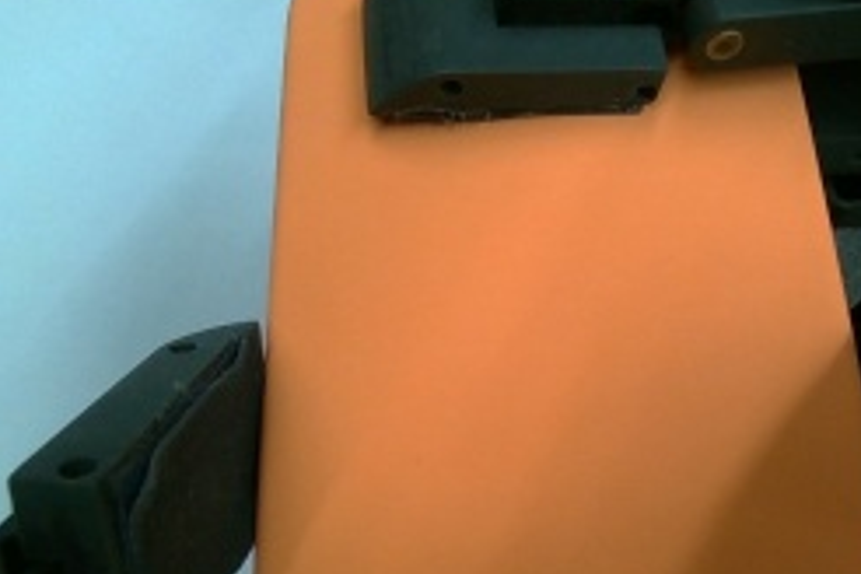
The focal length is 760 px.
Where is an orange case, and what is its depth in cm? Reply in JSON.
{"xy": [572, 554], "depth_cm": 8.3}
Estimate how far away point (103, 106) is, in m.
0.202
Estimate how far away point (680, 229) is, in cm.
9.3
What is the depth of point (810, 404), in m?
0.088
